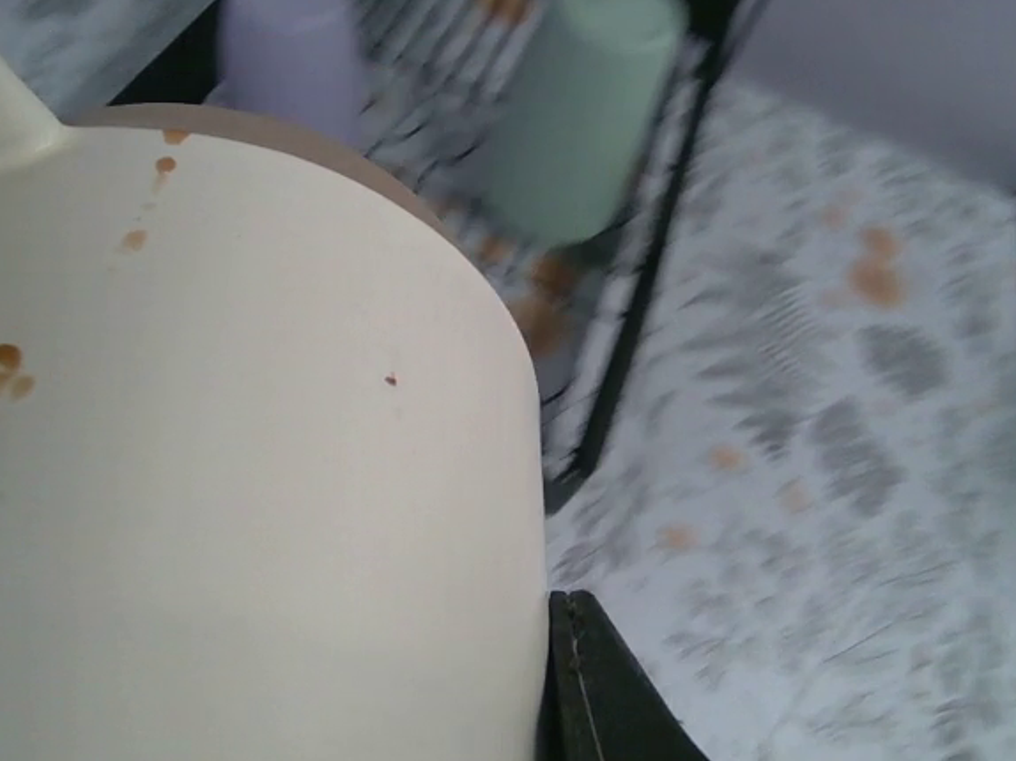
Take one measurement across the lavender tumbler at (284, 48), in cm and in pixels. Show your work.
True size: about 6.5 cm
Edge pixels: (220, 48), (358, 48)
Apparent size = 358 - 220 = 138 px
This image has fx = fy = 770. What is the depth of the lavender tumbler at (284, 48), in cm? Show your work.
Distance = focal length * true size / apparent size = 770 * 6.5 / 138 = 36.3 cm
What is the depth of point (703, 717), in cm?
35.8
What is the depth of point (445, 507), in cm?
6.8
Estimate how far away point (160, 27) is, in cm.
50.6
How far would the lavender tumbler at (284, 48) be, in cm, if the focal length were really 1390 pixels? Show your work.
Distance = focal length * true size / apparent size = 1390 * 6.5 / 138 = 65.5 cm
